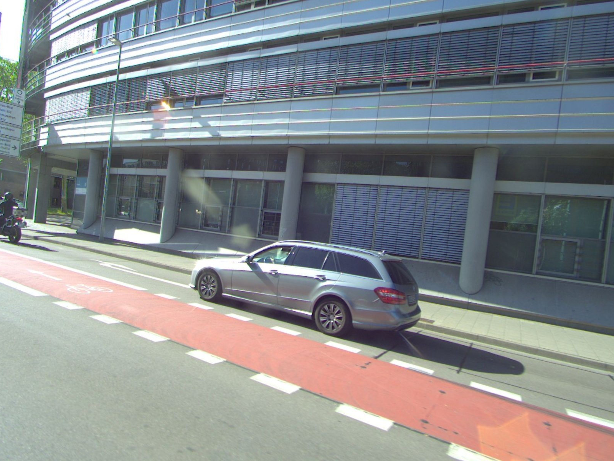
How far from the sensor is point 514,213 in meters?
11.3

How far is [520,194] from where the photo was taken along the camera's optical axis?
10.9 m

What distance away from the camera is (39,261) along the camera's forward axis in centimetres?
1003

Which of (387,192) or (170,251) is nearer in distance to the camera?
(387,192)

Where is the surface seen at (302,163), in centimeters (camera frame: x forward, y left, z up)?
(1329, 17, 223)

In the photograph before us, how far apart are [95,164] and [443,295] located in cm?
1741

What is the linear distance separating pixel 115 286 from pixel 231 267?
2.75 metres

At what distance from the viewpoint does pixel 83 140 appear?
18364mm

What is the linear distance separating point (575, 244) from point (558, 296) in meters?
1.59

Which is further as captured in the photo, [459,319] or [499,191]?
[499,191]

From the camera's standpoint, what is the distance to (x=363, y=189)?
12.8 m

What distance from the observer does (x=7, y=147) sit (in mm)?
21147

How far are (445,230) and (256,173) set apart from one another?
709 cm

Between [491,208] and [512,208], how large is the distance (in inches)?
42.2

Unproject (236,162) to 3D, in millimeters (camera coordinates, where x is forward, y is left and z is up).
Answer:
(15293, 2876, 2648)

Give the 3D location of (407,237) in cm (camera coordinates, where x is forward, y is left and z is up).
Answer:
(1207, -313, -23)

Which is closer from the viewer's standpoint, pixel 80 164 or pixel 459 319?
pixel 459 319

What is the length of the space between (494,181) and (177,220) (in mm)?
12350

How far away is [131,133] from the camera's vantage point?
16493mm

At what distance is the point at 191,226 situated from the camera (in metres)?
16.2

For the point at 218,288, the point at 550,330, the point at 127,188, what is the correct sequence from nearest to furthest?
the point at 218,288 < the point at 550,330 < the point at 127,188

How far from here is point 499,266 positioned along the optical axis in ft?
36.8

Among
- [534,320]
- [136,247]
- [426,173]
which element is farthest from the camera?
[136,247]
